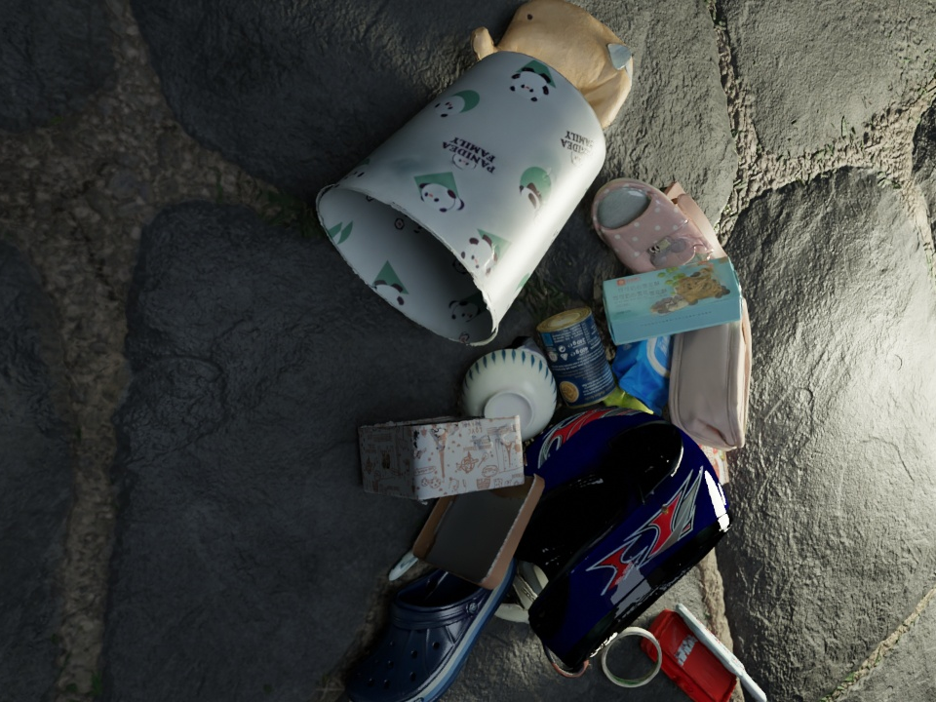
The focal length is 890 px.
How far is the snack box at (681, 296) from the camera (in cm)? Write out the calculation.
Endpoints: (605, 315), (740, 288)
Actual span ~ 17.9 cm
Span in pixels = sqrt((740 - 605)**2 + (315 - 288)**2) = 138 px
Depth = focal length * actual span / span in pixels = 890 * 17.9 / 138 = 115.4 cm
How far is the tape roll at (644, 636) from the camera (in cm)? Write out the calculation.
Endpoints: (599, 657), (662, 657)
Actual span ~ 8.9 cm
Span in pixels = 662 - 599 = 63 px
Depth = focal length * actual span / span in pixels = 890 * 8.9 / 63 = 125.7 cm
